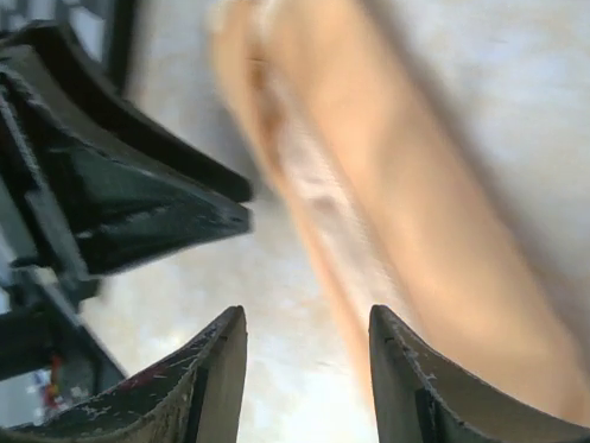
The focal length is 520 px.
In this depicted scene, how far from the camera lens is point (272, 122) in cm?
24.9

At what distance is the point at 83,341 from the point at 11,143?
309mm

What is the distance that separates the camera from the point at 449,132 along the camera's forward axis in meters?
0.20

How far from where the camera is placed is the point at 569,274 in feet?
0.57

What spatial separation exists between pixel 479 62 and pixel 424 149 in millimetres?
37

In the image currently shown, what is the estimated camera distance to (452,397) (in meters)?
0.08

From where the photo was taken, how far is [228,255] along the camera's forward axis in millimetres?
308

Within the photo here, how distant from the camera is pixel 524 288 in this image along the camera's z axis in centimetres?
17.3

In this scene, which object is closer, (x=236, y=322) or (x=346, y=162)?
(x=236, y=322)

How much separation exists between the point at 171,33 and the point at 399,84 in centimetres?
17.4

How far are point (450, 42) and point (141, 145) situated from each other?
0.15 meters

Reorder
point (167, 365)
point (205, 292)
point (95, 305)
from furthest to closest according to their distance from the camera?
point (95, 305), point (205, 292), point (167, 365)

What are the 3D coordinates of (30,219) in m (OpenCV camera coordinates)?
(-0.112, -0.001, 0.223)

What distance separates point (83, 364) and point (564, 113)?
0.44 m

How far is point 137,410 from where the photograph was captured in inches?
2.98

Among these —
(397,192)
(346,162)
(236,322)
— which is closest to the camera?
(236,322)

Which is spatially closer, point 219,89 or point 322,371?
point 322,371

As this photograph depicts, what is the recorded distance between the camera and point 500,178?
18.7 centimetres

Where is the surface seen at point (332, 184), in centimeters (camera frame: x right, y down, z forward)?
(1.7, -1.6, 23.2)

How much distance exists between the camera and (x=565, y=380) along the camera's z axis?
6.57 inches

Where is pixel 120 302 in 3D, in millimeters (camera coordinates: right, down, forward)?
(-140, 66, 419)

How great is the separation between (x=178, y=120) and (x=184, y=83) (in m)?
0.02
